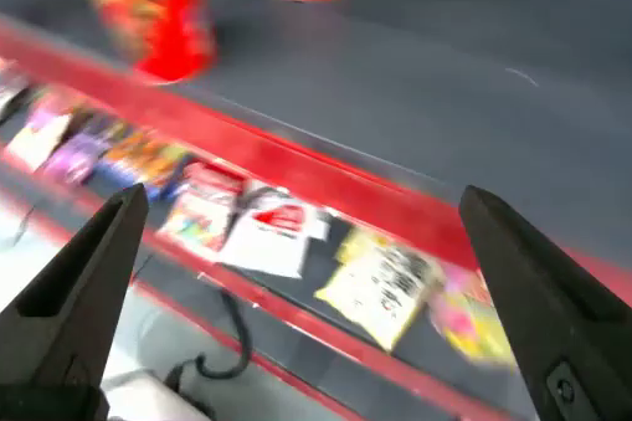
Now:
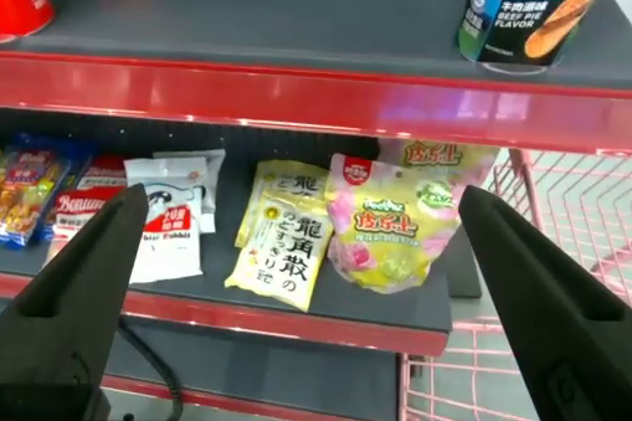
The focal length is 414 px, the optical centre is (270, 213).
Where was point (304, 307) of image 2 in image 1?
[387, 345]
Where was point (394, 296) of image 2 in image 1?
[482, 369]
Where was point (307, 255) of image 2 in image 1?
[403, 293]
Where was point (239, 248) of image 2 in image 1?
[339, 263]
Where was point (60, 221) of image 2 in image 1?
[191, 185]
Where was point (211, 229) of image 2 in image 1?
[321, 236]
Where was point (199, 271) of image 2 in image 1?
[297, 274]
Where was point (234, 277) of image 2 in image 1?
[326, 292]
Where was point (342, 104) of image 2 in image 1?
hidden
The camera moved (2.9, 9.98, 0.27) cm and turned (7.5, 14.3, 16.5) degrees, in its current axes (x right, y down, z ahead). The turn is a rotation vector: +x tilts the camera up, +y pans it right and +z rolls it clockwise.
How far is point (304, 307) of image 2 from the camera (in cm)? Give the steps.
In image 1: (387, 345)
Lens distortion: small
With the camera's turn undone = (387, 345) rotated by (-7.5, -14.3, -16.5) degrees = (325, 374)
Shift in y = 374 - 307 = 67 px
Pixels from centre = 374 - 213 = 161 px
Depth = (focal length * move down - pixels from centre * move ahead) / shift = (414 * 9.98 - 161 * 0.27) / 67 = (4131.72 - 43.47) / 67 = 4088.25 / 67 = 61.0 cm
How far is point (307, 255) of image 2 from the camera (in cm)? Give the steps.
In image 1: (403, 293)
Lens distortion: small
With the camera's turn undone = (403, 293) rotated by (-7.5, -14.3, -16.5) degrees = (323, 318)
Shift in y = 318 - 255 = 63 px
Pixels from centre = 318 - 213 = 105 px
Depth = (focal length * move down - pixels from centre * move ahead) / shift = (414 * 9.98 - 105 * 0.27) / 63 = (4131.72 - 28.35) / 63 = 4103.37 / 63 = 65.1 cm
